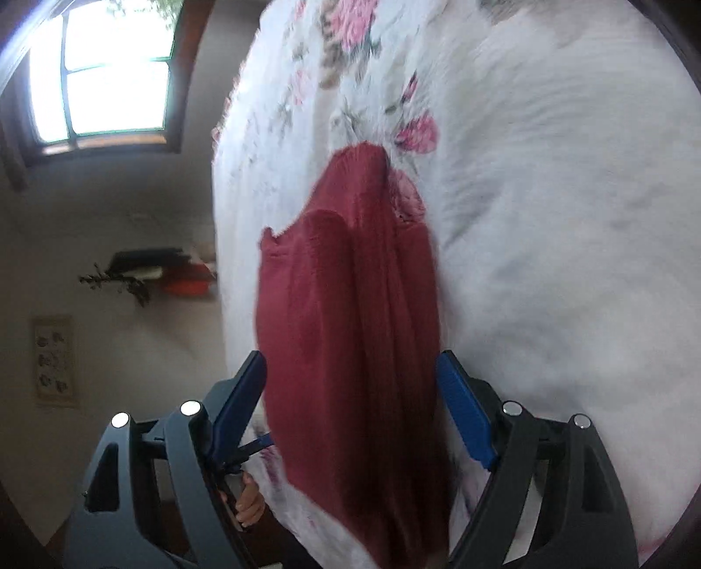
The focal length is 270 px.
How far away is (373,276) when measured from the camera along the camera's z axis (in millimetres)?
125

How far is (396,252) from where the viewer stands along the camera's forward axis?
0.13 m

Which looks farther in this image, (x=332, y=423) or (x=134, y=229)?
(x=134, y=229)

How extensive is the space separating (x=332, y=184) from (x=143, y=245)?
283.3cm

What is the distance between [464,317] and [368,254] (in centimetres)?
5.3

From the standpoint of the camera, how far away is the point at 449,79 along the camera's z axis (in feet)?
0.31

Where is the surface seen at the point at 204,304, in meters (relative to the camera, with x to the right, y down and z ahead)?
(-1.431, 0.170, 2.333)

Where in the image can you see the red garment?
[350,328]

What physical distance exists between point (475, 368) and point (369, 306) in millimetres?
56

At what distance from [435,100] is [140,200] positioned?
9.530 feet

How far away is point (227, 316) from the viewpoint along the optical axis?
83.9cm

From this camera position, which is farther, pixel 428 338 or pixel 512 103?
pixel 428 338

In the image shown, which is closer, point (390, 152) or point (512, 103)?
point (512, 103)

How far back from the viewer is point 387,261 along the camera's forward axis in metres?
0.13

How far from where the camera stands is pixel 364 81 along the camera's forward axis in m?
0.16

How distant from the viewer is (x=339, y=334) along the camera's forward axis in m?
0.12

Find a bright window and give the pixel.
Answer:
(115, 70)

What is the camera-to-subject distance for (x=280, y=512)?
1.655ft

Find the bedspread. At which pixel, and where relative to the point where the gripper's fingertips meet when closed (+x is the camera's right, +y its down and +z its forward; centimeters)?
(548,218), offset (6.5, -5.9, -5.9)

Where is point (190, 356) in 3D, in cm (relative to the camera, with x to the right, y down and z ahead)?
(-151.2, 65.5, 214.0)
